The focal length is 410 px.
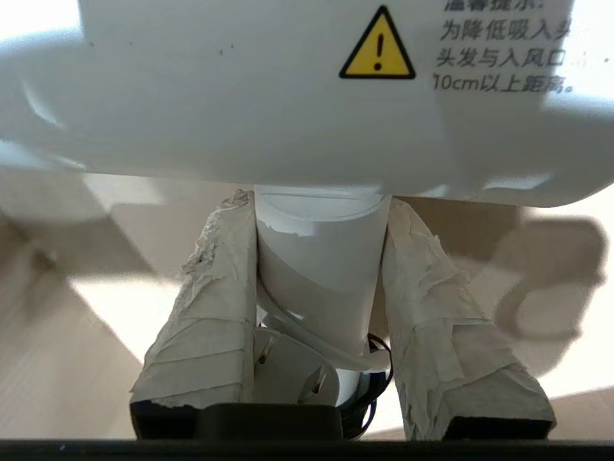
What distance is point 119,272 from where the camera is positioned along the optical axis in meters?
0.168

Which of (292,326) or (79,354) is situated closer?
(292,326)

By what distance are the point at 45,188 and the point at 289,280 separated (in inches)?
4.09

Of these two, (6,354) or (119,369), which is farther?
(119,369)

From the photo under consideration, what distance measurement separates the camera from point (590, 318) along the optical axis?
0.533ft

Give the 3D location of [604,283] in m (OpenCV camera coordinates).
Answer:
(0.106, 0.019, 0.154)

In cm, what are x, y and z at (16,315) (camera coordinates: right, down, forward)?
(-10.8, 3.2, 14.6)

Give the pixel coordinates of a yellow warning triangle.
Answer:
(377, 44)

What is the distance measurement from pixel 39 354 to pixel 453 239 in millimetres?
159

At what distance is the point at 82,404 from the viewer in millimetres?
158

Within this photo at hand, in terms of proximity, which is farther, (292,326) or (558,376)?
(558,376)

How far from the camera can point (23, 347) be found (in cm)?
14.5

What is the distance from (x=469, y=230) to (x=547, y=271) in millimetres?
33

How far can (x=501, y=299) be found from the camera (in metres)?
0.160

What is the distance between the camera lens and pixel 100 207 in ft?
0.497

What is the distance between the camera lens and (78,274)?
0.558 ft

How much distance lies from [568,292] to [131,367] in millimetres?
183

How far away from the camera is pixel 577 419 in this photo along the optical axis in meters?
0.181
